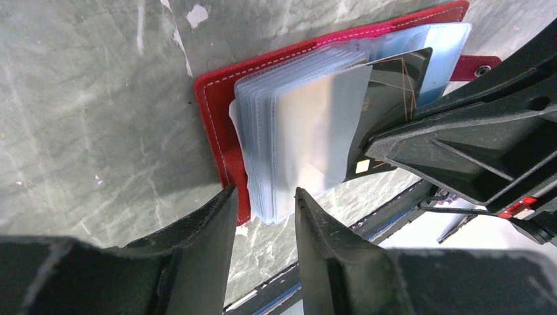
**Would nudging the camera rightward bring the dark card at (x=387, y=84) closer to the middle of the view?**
Yes.

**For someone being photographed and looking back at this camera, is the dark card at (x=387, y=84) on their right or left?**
Left.

